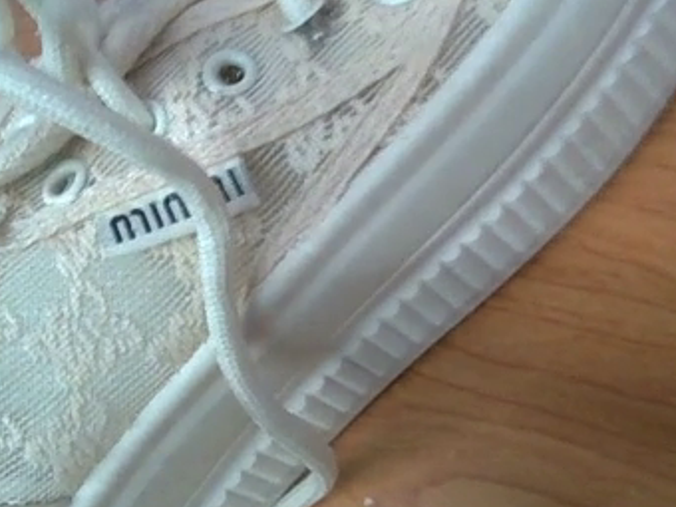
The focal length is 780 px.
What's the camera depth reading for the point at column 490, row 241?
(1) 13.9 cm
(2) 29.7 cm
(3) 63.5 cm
1
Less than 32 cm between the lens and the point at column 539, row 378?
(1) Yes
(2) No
1
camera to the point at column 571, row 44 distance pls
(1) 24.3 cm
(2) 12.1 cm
2
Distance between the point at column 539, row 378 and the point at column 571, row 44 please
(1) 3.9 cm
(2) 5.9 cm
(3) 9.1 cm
2
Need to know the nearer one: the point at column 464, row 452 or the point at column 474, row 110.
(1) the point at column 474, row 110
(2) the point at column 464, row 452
1
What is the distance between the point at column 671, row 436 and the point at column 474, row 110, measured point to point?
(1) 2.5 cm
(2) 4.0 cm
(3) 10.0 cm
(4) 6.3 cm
4
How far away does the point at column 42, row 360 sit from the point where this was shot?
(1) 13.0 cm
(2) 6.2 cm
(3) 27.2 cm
1
